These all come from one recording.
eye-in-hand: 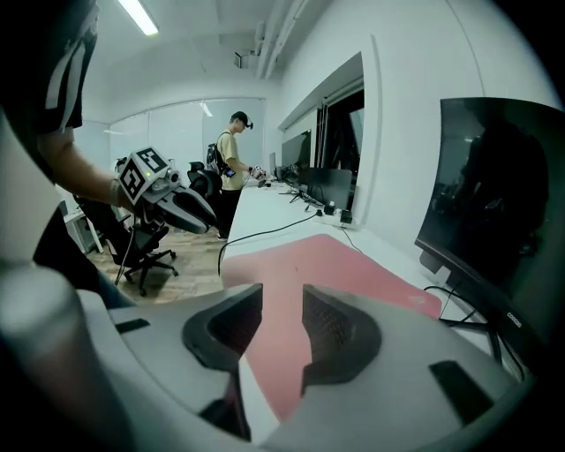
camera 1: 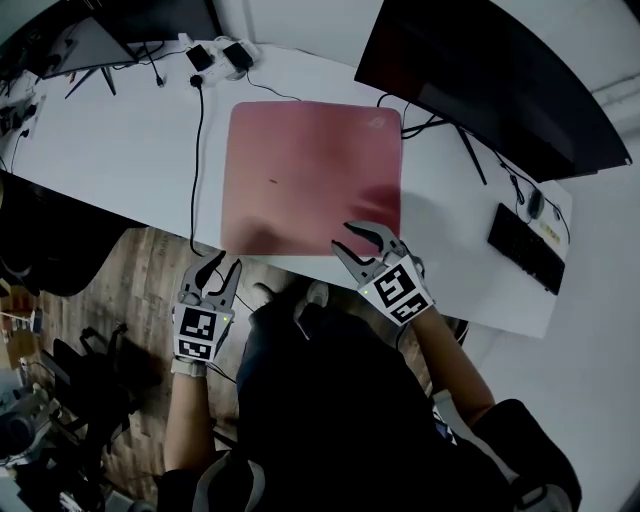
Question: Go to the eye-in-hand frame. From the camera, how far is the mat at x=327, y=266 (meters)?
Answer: 0.345

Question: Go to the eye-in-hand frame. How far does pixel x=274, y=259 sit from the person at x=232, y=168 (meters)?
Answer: 1.274

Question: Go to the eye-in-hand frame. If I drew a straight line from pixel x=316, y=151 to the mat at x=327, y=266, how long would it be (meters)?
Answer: 1.427

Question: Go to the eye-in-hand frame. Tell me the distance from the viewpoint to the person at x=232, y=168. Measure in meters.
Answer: 1.322

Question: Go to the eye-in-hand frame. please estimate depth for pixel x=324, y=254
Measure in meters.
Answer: 0.394

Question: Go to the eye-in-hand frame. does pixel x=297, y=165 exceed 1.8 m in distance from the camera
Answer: No.

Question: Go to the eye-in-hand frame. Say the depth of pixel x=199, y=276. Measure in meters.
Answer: 1.175

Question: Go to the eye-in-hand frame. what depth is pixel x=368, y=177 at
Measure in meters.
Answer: 0.592

